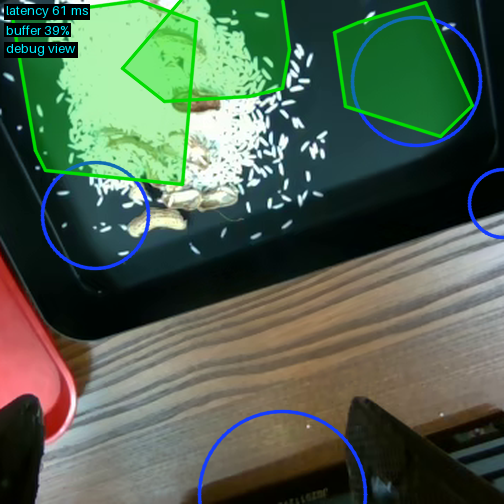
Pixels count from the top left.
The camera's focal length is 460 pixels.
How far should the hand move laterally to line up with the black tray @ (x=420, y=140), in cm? right: 11.8 centimeters
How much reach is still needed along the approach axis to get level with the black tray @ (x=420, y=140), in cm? 16.9 centimeters
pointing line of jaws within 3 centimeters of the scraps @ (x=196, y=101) no
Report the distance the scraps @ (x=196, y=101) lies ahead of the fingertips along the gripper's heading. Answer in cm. 16.8 centimeters
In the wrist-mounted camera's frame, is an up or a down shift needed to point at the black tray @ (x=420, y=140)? up
